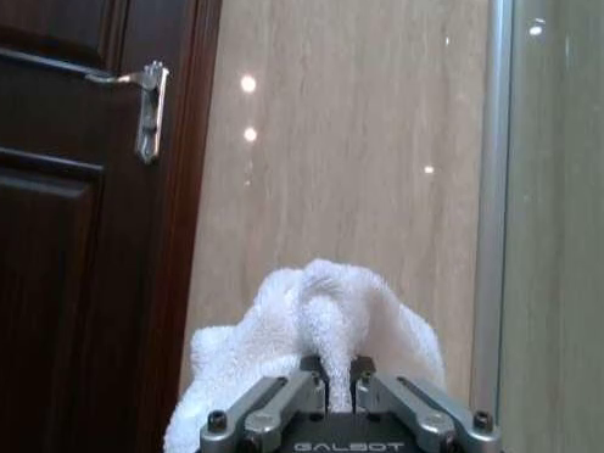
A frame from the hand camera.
What is the true 3D distance from the point at <269, 98> to the towel located at <324, 318>? If it isn't there, say 'unknown'. Around 54.2 cm.
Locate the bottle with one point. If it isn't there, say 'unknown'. unknown
